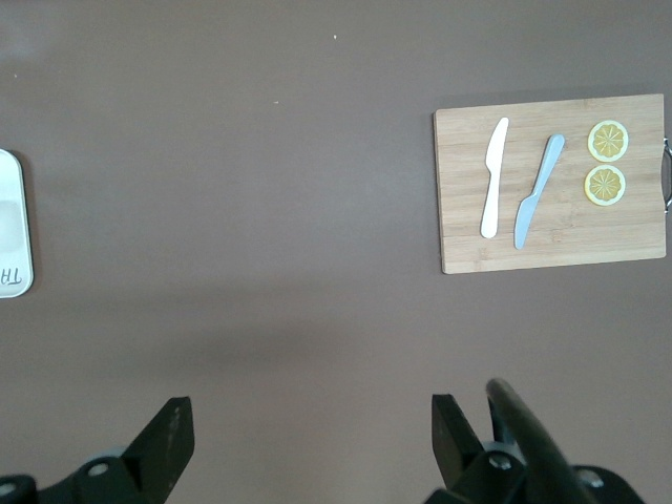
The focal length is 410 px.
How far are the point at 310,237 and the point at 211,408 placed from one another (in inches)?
12.01

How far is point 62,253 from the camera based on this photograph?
60.7 cm

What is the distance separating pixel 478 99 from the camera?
0.592 m

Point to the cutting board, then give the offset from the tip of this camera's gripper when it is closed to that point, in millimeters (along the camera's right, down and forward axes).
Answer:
(462, 240), offset (193, -78, 433)

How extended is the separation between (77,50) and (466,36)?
22.36 inches

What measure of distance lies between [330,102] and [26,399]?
2.128 ft

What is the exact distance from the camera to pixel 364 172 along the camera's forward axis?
59.9 cm

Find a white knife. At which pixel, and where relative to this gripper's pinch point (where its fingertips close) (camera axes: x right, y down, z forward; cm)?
(494, 175), offset (23.7, -17.3, 42.5)

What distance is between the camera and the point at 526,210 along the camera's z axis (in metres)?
0.593

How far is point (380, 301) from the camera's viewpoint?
61.2cm

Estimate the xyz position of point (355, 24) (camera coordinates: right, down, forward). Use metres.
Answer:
(0.024, -0.332, 0.585)

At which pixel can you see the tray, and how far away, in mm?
[14,226], 602 mm

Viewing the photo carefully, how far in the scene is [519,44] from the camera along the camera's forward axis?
1.926ft

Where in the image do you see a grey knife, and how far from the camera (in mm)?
[538, 190], 591 mm

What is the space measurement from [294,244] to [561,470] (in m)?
0.530

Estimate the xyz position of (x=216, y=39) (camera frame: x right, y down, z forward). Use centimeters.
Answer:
(-17.7, -31.2, 58.6)

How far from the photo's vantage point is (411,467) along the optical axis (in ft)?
2.065

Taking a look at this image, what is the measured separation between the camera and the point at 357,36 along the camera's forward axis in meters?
0.586
